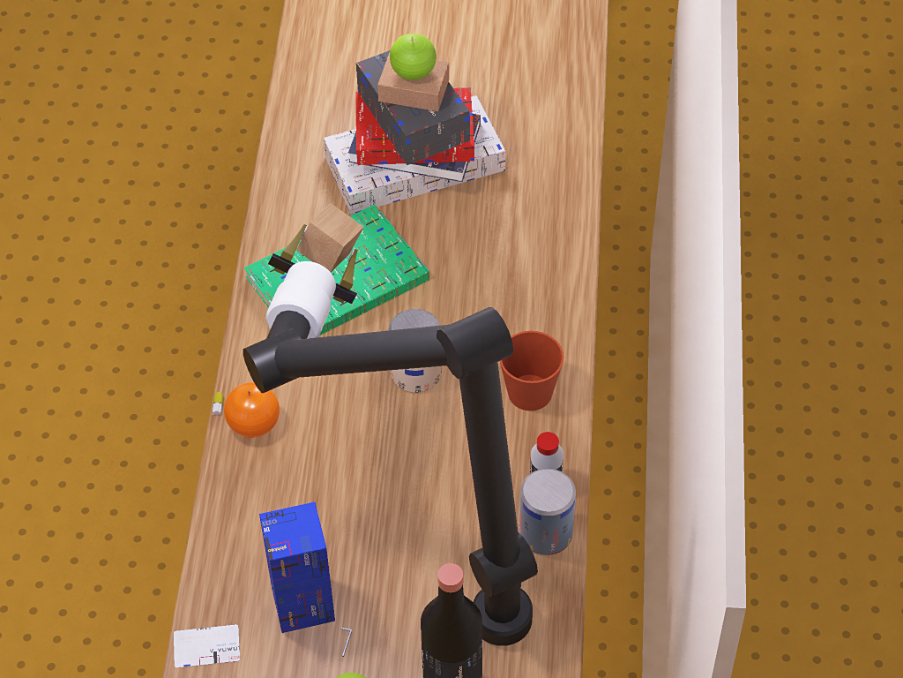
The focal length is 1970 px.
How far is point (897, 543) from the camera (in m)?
3.665
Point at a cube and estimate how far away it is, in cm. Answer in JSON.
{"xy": [330, 237], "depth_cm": 259.7}
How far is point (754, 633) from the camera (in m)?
3.556
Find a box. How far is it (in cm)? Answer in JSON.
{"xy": [415, 89], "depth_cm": 292.0}
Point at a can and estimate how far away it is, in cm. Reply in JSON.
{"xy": [547, 511], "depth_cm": 259.3}
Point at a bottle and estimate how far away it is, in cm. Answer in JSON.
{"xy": [451, 630], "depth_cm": 237.4}
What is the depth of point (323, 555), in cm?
248.2
